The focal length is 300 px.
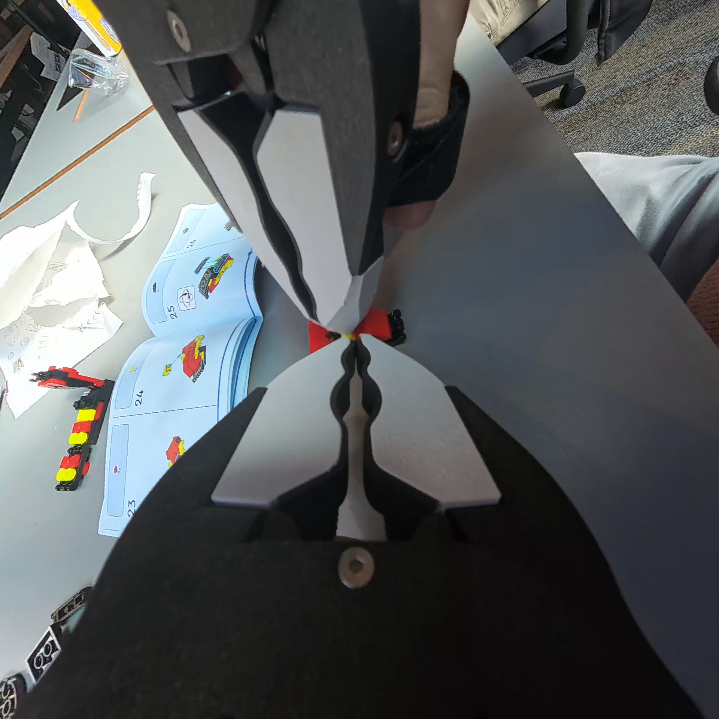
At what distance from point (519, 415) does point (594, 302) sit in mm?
59

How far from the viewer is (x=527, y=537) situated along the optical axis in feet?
0.188

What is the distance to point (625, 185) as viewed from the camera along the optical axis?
0.891 ft

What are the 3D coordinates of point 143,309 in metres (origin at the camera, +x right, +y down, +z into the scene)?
(-0.163, -0.038, 0.228)

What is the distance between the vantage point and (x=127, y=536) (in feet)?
0.187

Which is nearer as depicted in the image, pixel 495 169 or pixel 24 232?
pixel 495 169

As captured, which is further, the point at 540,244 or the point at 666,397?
the point at 540,244

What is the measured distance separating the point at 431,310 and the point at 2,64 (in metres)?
3.022

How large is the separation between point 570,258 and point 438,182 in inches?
3.42

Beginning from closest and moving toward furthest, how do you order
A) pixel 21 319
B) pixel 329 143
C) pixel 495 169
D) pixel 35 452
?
pixel 329 143, pixel 495 169, pixel 35 452, pixel 21 319

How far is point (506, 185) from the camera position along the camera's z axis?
0.165 metres

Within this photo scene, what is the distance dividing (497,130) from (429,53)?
0.469 ft

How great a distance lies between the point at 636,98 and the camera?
938 mm

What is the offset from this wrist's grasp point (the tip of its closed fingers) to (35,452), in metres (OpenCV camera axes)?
(-0.261, 0.085, 0.100)

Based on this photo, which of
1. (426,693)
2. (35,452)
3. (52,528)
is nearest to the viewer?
(426,693)

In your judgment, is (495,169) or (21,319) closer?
(495,169)

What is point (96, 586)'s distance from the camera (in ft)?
0.164

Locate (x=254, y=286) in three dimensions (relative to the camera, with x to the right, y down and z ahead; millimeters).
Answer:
(-68, -47, 194)

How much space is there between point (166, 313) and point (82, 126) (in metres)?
0.571

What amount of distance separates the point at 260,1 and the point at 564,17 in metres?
0.916

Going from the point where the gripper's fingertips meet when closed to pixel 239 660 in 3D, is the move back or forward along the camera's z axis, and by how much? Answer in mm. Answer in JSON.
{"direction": "back", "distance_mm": 103}

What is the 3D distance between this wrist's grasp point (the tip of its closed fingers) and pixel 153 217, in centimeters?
29.8

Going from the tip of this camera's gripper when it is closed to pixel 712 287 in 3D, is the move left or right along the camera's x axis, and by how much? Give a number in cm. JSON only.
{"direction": "right", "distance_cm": 14.4}

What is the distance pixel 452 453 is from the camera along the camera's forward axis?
0.073 metres

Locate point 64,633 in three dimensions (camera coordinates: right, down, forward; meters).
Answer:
(-0.166, 0.154, 0.169)

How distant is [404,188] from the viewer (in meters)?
0.089

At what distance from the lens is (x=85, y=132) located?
0.495 meters
